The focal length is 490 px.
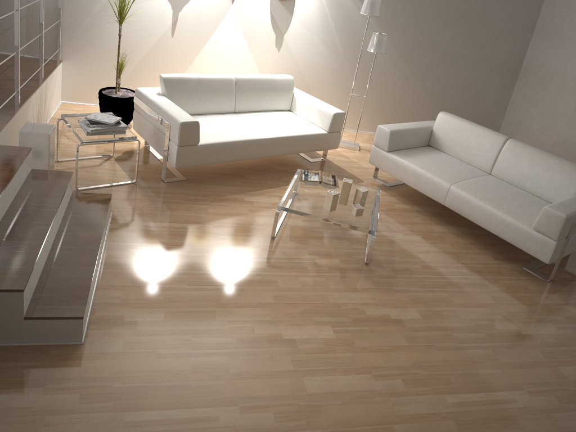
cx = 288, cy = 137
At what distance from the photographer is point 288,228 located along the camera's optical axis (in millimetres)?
3659

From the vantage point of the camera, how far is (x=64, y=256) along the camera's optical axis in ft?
8.70

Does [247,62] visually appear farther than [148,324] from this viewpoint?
Yes

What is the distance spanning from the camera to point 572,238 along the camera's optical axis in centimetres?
357

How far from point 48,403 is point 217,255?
1.33 meters

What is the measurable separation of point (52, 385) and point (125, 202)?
1.61 meters

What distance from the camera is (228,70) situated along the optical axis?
18.2 feet

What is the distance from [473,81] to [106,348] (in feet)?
17.7

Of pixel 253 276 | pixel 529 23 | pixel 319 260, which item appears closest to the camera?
pixel 253 276

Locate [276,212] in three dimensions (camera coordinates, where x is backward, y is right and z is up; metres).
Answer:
(-3.41, -0.08, -0.52)

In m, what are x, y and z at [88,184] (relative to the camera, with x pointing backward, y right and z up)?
(-3.74, -1.52, -0.36)

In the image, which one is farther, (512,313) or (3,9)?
(3,9)

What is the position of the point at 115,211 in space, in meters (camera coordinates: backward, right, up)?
(-3.44, -1.21, -0.52)

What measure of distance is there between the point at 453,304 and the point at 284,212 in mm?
1372

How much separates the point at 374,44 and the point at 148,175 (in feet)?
8.71

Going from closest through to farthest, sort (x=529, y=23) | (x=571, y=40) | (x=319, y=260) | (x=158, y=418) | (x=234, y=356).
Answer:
(x=158, y=418), (x=234, y=356), (x=319, y=260), (x=571, y=40), (x=529, y=23)

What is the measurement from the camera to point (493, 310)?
3153mm

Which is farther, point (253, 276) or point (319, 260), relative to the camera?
point (319, 260)

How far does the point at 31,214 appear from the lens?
2.70 metres

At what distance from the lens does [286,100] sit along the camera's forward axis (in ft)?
16.6

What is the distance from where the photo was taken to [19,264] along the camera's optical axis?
230 centimetres

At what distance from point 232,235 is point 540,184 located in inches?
101

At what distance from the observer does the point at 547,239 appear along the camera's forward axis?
135 inches
